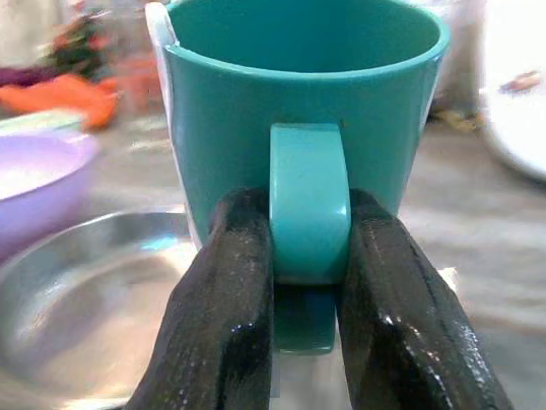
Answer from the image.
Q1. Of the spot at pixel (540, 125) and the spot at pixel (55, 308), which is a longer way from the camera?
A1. the spot at pixel (540, 125)

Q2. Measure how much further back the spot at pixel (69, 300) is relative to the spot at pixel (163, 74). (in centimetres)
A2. 14.2 centimeters

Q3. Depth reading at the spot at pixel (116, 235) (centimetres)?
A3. 27.3 centimeters

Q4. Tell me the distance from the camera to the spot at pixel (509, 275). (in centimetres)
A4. 26.7 centimeters

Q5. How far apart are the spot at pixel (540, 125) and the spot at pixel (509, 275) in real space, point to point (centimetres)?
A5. 17.5 centimeters

